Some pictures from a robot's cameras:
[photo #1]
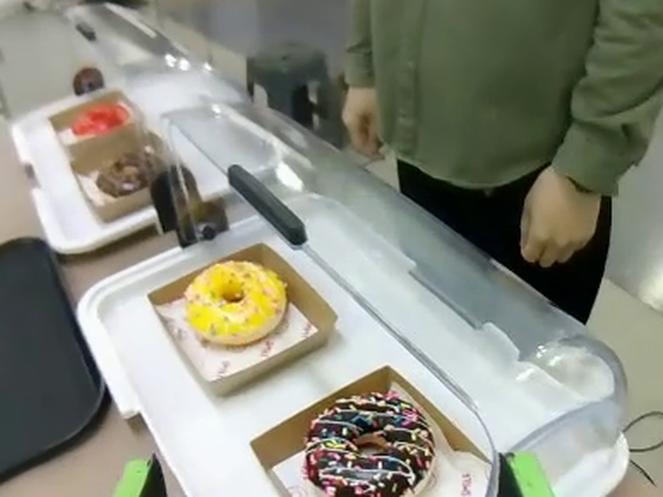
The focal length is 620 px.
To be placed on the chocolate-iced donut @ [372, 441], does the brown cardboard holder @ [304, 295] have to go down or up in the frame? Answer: down
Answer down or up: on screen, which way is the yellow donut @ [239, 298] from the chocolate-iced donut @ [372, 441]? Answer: up
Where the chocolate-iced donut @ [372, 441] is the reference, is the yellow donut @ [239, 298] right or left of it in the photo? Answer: left
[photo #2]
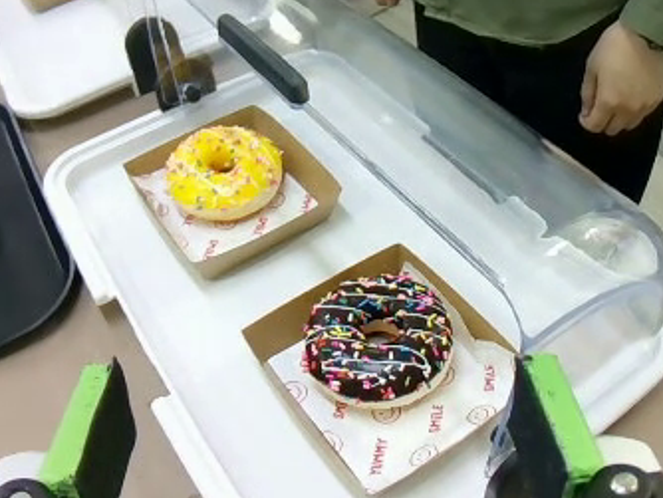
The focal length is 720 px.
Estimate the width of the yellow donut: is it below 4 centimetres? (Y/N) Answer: N
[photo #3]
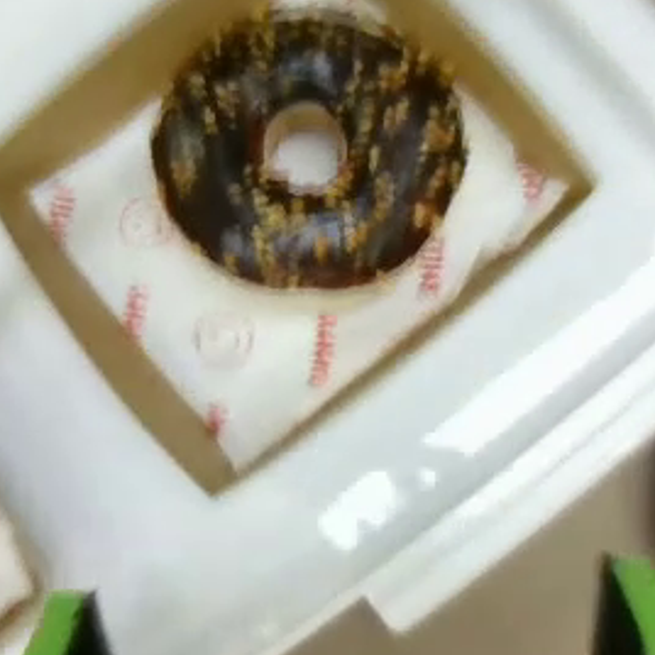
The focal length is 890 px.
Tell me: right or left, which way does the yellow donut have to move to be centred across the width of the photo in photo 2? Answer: right
